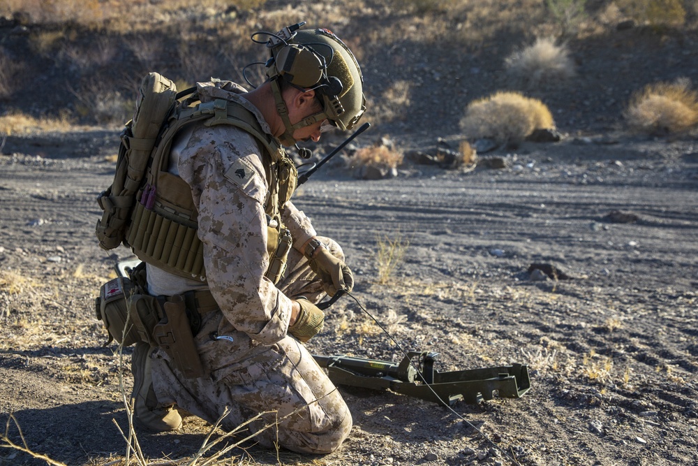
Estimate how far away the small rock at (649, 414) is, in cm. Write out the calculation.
Edges: (638, 413), (657, 413)
Real size ≈ 9.8 cm
Size in the image = 657 − 638 = 19 px
Focal length ≈ 650 px
Depth = focal length × real size / size in the image = 650 × 9.8 / 19 = 335.3 cm
